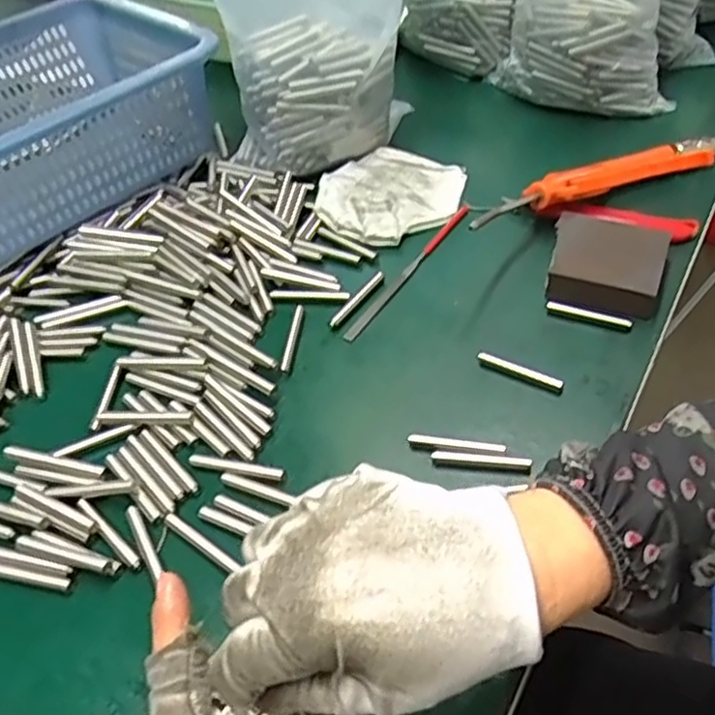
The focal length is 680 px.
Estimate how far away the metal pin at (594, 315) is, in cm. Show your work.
Opposite edges: (545, 306), (632, 327)
Physical size ≈ 6.1 cm
Size in the image = √((632 - 545)² + (327 - 306)²) = 89 px
Depth = focal length · physical size / size in the image = 680 · 6.1 / 89 = 46.6 cm
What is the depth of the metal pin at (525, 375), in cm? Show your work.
Opposite edges: (477, 355), (563, 389)
Physical size ≈ 5.9 cm
Size in the image = √((563 - 477)² + (389 - 355)²) = 92 px
Depth = focal length · physical size / size in the image = 680 · 5.9 / 92 = 43.6 cm
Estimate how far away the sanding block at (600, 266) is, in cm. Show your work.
Opposite edges: (551, 254), (663, 277)
Physical size ≈ 8.2 cm
Size in the image = √((663 - 551)² + (277 - 254)²) = 114 px
Depth = focal length · physical size / size in the image = 680 · 8.2 / 114 = 48.9 cm
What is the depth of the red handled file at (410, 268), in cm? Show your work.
Opposite edges: (467, 204), (345, 341)
Physical size ≈ 13.6 cm
Size in the image = √((467 - 345)² + (341 - 204)²) = 183 px
Depth = focal length · physical size / size in the image = 680 · 13.6 / 183 = 50.5 cm
